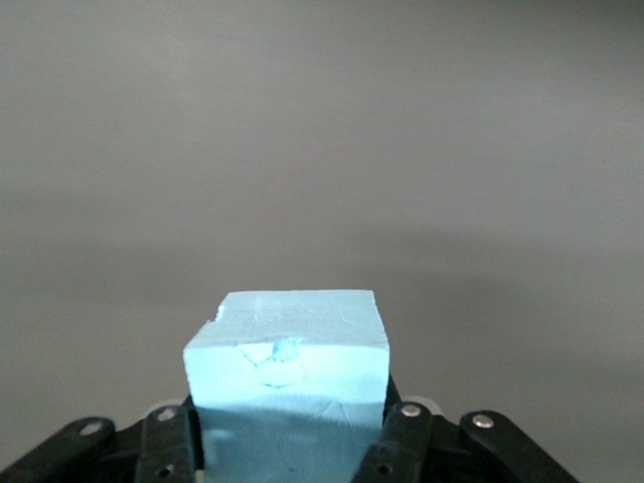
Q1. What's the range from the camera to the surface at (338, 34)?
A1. Approx. 38.1 cm

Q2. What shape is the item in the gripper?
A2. A rectangular block

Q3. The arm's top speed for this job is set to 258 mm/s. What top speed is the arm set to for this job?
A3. The arm's top speed is set to 258 mm/s.

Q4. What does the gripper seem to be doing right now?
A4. It seems to be holding a light blue block between its fingers over a plain grey surface.

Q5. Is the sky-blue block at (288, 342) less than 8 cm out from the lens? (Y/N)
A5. N

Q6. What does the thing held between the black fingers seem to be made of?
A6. It looks like it is made of foam.

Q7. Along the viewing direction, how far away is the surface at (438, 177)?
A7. Approx. 41.6 cm

